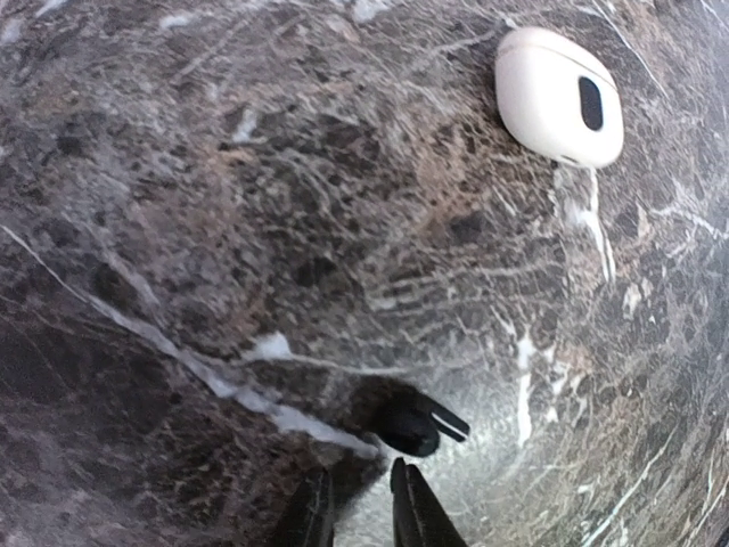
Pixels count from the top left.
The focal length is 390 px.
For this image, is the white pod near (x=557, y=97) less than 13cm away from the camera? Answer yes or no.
yes
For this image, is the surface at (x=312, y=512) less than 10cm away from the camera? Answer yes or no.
yes
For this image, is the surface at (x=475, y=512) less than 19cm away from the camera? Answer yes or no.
yes
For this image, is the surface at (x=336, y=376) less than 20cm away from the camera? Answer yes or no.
yes
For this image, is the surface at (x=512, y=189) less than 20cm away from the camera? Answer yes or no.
yes
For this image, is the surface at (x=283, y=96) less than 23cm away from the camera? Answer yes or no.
yes
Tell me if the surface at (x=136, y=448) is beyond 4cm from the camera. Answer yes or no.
yes
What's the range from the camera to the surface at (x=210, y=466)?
8.6cm
